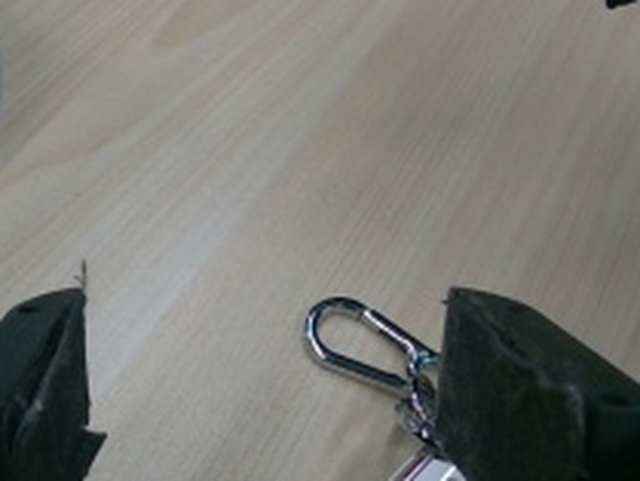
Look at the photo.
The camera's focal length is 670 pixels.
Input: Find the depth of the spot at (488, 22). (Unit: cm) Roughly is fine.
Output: 29
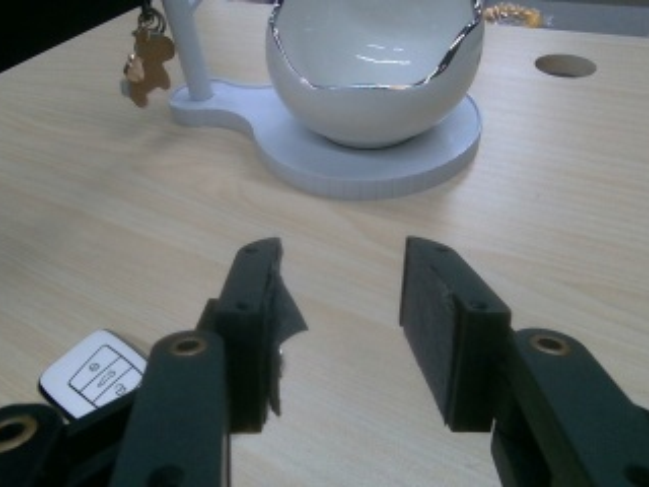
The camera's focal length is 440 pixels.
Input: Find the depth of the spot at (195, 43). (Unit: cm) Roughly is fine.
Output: 34
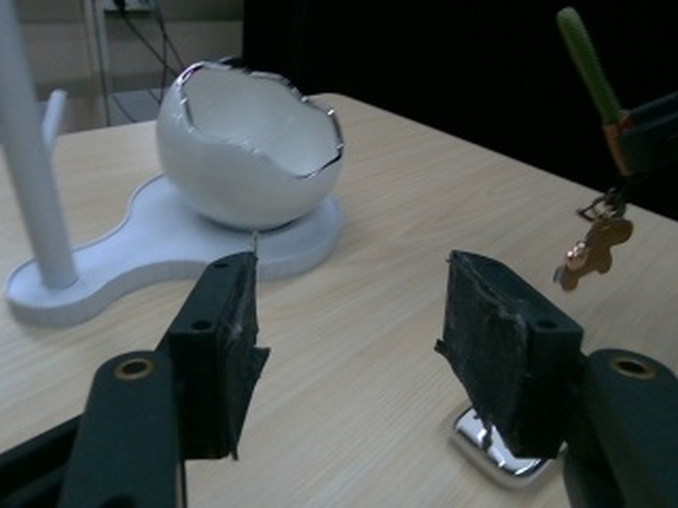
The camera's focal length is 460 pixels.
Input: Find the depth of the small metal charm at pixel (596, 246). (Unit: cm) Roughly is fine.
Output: 26
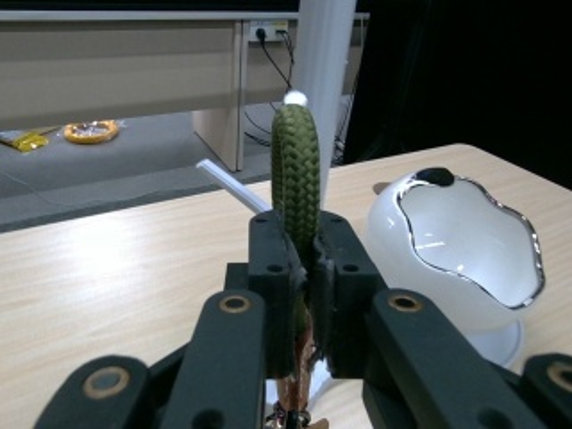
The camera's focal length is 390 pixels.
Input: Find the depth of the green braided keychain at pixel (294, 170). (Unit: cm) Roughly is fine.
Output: 9
